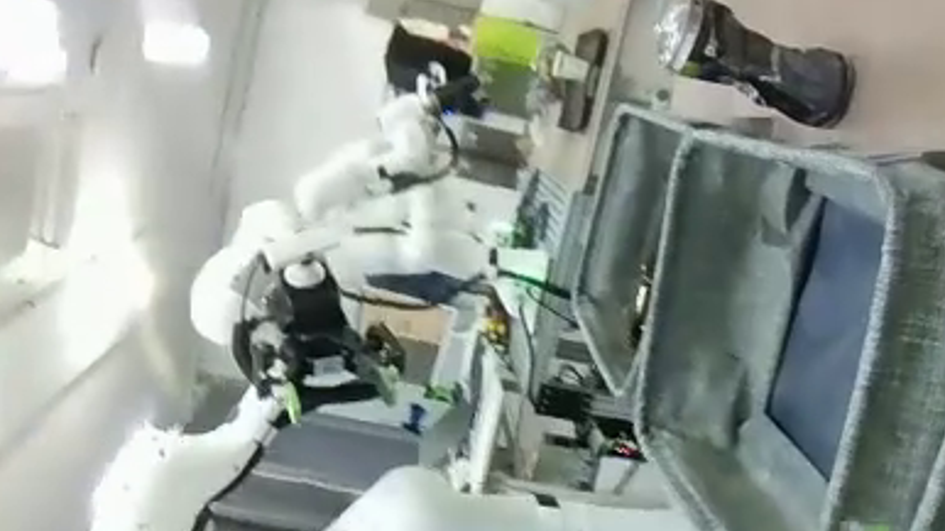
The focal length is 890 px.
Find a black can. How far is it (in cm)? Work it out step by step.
Location: (757, 62)
Endpoints: (660, 22), (850, 99)
Size in pixels = √((850 - 660)² + (99 - 22)²) = 205 px
Actual size ≈ 14.3 cm
Depth = focal length · actual size / size in pixels = 890 · 14.3 / 205 = 62.1 cm
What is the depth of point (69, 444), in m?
3.690
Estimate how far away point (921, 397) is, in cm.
34.0
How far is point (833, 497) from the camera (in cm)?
34.9
